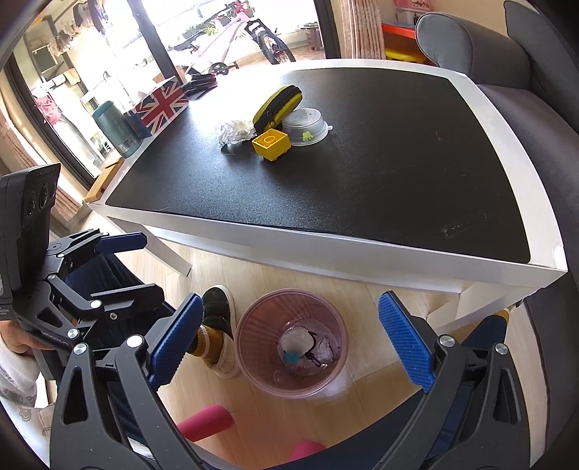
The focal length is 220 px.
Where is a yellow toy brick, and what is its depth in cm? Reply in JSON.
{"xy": [272, 144], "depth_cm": 23.1}
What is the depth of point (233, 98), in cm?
41.5
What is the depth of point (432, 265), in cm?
16.4
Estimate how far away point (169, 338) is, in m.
0.074
